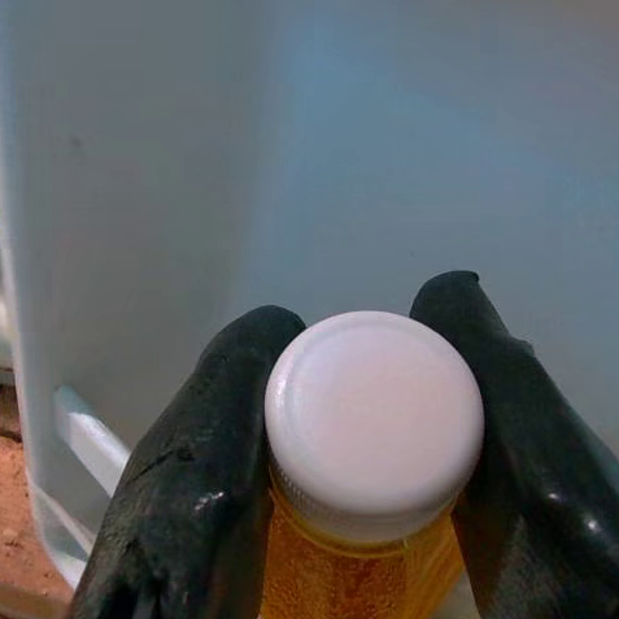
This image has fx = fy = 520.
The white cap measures 1.1 in across.
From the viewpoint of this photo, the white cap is 2.5 in away.
